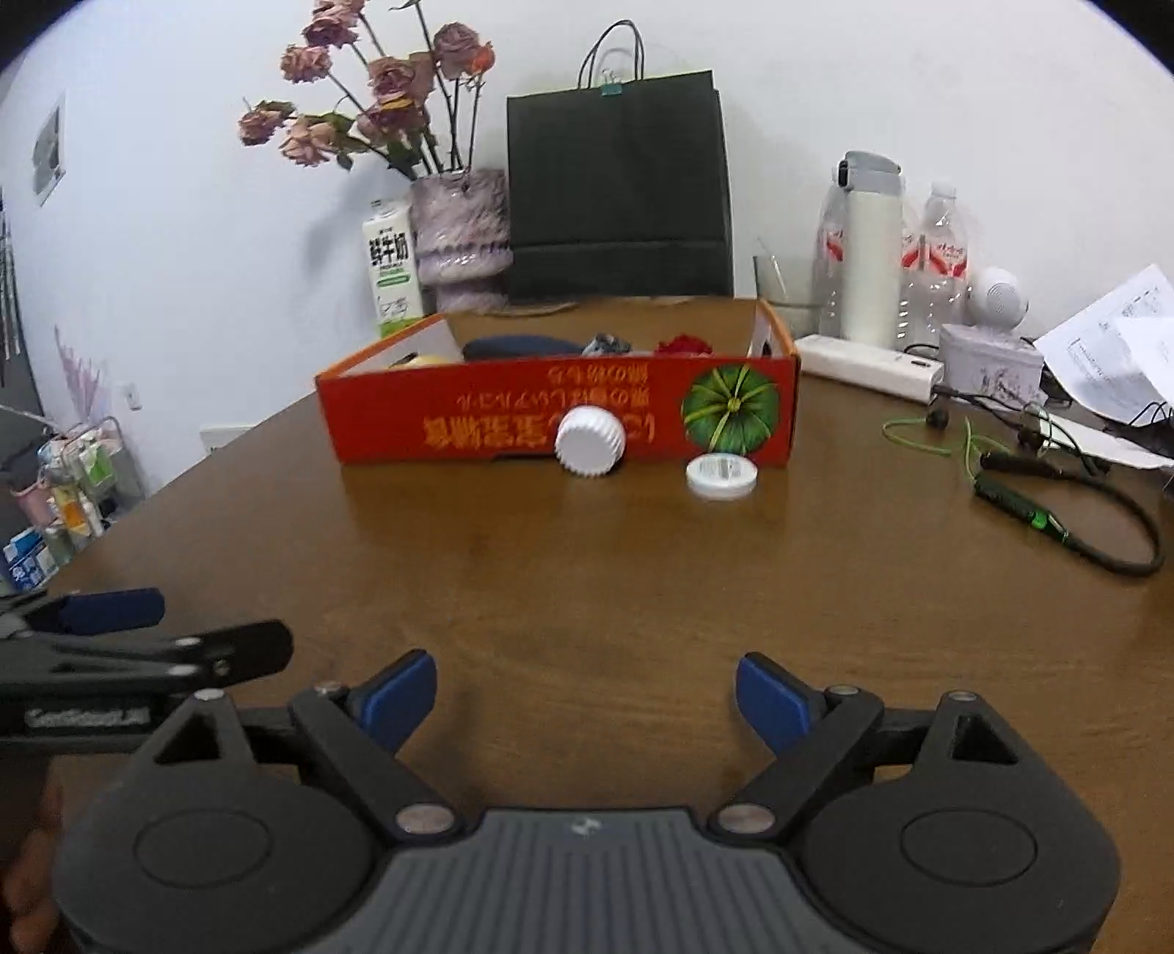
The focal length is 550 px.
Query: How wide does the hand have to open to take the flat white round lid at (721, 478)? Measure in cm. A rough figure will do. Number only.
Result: 4
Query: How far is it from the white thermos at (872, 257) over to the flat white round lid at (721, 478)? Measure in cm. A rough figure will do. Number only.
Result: 35
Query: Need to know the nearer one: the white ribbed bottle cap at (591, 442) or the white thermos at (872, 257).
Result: white ribbed bottle cap
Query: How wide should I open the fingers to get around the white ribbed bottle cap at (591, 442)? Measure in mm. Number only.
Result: 41
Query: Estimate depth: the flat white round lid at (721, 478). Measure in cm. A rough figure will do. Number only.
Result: 30
